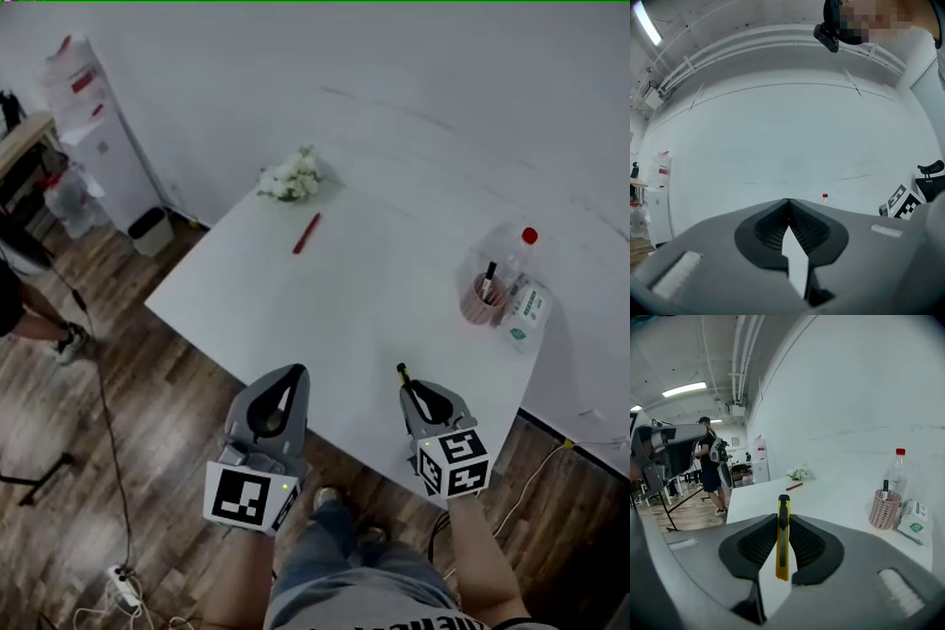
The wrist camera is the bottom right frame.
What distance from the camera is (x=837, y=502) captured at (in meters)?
0.360

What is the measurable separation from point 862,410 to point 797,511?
1.723 ft

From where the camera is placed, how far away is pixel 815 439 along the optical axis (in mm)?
607

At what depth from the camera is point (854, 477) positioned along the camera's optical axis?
0.418 meters

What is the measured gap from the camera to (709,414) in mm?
2868

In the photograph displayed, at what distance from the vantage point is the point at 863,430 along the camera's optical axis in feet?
1.094

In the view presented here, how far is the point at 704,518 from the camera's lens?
3.798ft

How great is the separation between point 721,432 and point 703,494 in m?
3.248

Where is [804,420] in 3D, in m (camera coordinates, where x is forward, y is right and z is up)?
(0.662, 0.139, 0.406)

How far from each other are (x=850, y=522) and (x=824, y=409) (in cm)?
59.9

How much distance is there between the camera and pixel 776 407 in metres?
1.036

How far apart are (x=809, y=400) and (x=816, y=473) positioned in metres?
0.541

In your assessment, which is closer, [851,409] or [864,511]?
[864,511]

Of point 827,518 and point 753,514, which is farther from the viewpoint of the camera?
point 753,514

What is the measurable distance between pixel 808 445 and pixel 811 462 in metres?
0.136

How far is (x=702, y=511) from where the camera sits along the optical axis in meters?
1.360

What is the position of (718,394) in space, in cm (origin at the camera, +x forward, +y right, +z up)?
(195.4, -215.6, 248.8)

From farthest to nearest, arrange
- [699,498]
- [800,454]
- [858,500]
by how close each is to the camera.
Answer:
[699,498], [800,454], [858,500]

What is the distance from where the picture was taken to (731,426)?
3.906 m

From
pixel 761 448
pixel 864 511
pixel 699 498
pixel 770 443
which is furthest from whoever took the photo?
pixel 699 498

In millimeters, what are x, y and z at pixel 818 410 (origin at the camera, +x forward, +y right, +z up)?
(528, 208, 406)

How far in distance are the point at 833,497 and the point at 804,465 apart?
0.376 m

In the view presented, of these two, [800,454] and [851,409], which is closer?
[851,409]
